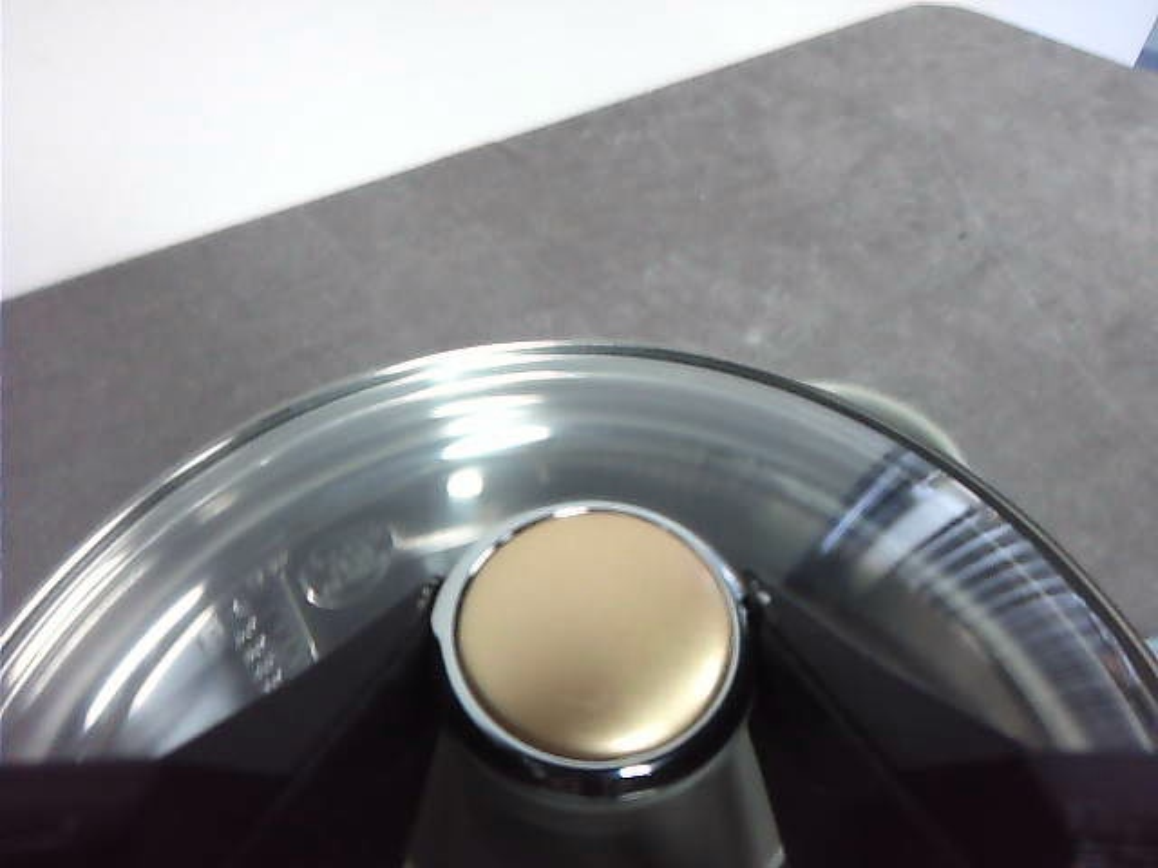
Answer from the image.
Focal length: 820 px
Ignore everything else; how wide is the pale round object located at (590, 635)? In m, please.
About 0.034 meters.
